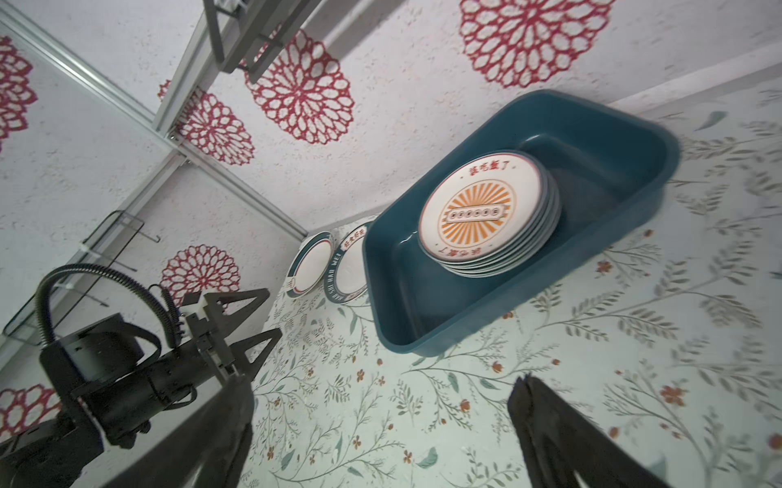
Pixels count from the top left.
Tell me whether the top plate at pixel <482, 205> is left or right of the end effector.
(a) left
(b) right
b
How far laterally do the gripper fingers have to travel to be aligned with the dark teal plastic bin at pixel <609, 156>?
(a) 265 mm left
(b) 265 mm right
b
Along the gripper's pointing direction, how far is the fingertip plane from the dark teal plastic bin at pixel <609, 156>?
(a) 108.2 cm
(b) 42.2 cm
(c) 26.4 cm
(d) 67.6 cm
c
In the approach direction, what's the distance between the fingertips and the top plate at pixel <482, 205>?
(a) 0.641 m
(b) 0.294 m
b
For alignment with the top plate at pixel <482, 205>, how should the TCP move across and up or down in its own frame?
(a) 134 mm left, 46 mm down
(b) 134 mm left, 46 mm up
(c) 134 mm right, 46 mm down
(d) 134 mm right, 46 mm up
c
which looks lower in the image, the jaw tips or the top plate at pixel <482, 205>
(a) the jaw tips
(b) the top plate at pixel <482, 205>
a
